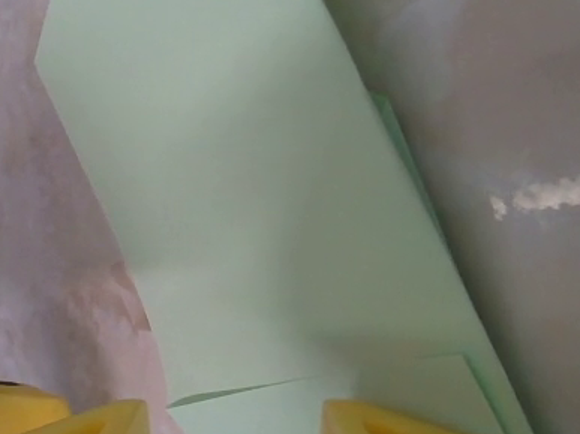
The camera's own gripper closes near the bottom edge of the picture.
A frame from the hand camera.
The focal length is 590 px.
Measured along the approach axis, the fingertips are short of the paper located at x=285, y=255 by 25mm.
